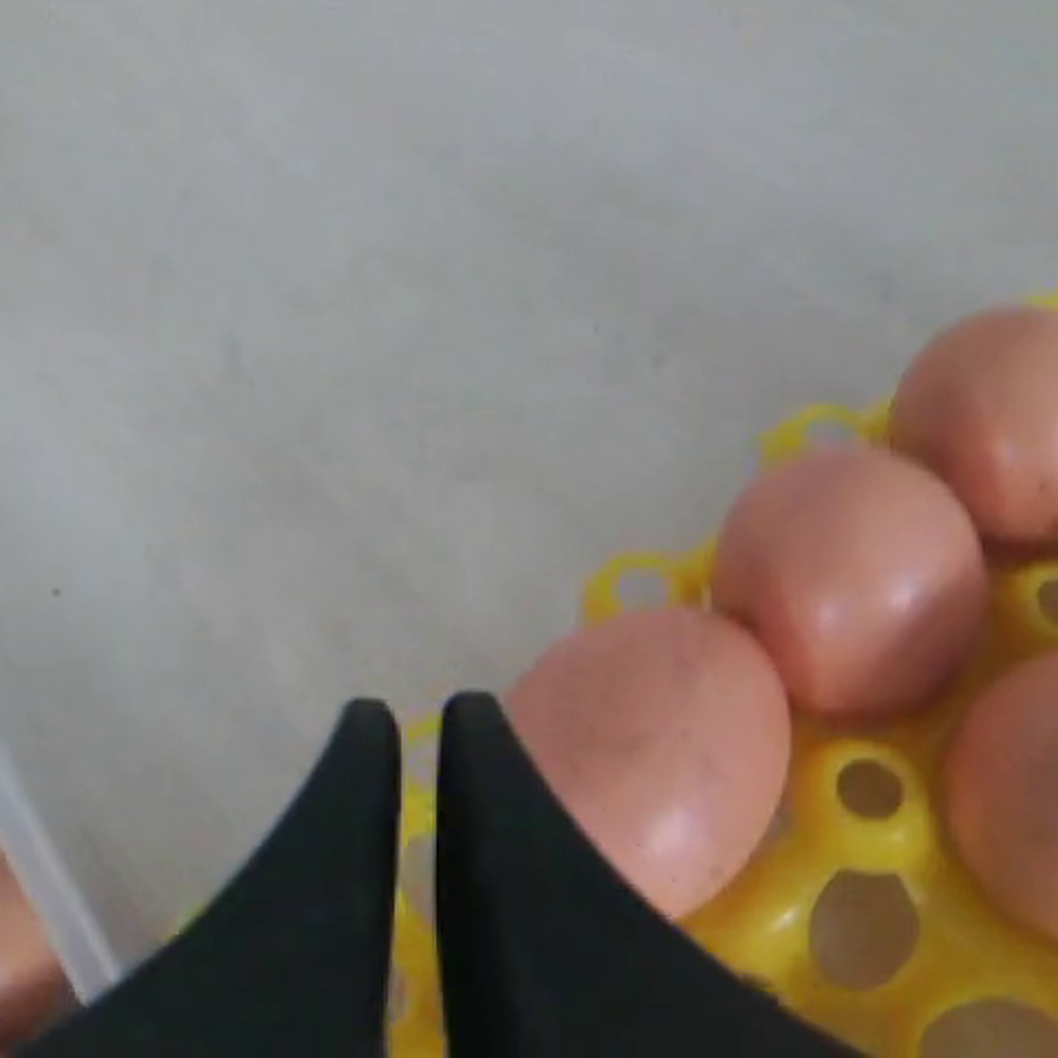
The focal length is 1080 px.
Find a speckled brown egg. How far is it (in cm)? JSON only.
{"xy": [1039, 750], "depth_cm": 15.2}
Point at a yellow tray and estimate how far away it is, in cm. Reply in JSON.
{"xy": [854, 915], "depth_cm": 18.0}
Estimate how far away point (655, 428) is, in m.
0.275
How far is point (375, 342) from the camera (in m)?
0.307
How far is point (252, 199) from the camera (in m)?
0.351
